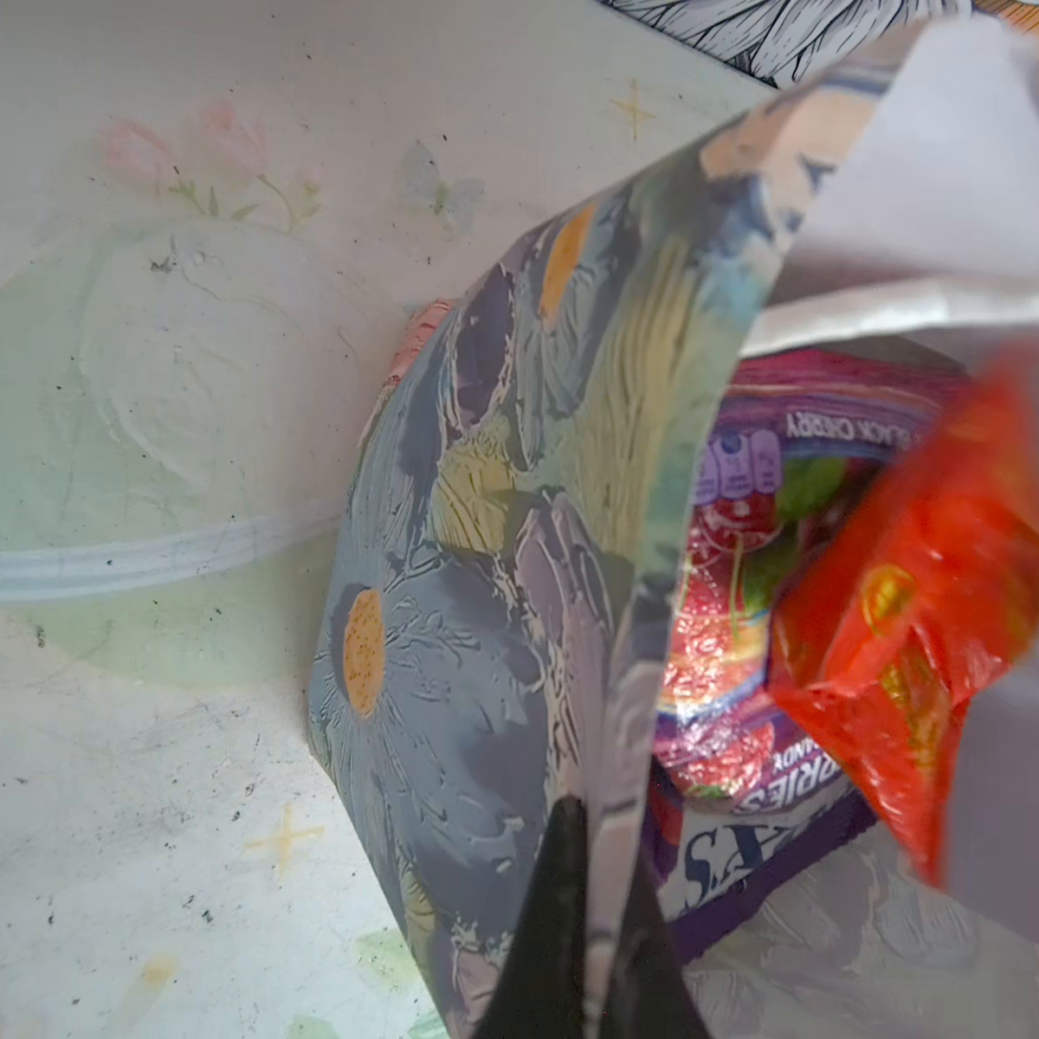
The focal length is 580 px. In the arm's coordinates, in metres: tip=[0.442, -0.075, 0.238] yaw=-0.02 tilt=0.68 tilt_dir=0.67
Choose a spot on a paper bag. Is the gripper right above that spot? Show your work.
Paper bag: at (467, 556)
Spot straight below the gripper: (512, 746)
Gap right in the picture ≈ -0.005 m
Gap up in the picture ≈ 0.038 m
Picture right, in the arm's axes = (cos(yaw), sin(yaw)) = (cos(-0.02), sin(-0.02)) = (1.000, -0.020)
Picture up, in the arm's axes = (-sin(yaw), cos(yaw)) = (0.020, 1.000)
Move = gap right × picture right + gap up × picture up = -0.005 × (1.000, -0.020) + 0.038 × (0.020, 1.000) = (-0.004, 0.038) m
New position = tip + move = (0.442, -0.075) + (-0.004, 0.038) = (0.438, -0.037) m
Length of the move = √((-0.004)² + 0.038²) = 0.038 m
Lined up (within 0.02 m)? 0.038 ≥ 0.02, so no
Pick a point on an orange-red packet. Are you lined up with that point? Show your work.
Orange-red packet: at (913, 629)
Spot straight below the gripper: (512, 746)
Gap right in the picture ≈ 0.093 m
Gap up in the picture ≈ 0.019 m
Picture right, in the arm's axes = (cos(yaw), sin(yaw)) = (cos(-0.02), sin(-0.02)) = (1.000, -0.020)
Picture up, in the arm's axes = (-sin(yaw), cos(yaw)) = (0.020, 1.000)
Move = gap right × picture right + gap up × picture up = 0.093 × (1.000, -0.020) + 0.019 × (0.020, 1.000) = (0.093, 0.017) m
New position = tip + move = (0.442, -0.075) + (0.093, 0.017) = (0.535, -0.058) m
Length of the move = √(0.093² + 0.017²) = 0.095 m
Lined up (within 0.02 m)? 0.095 ≥ 0.02, so no
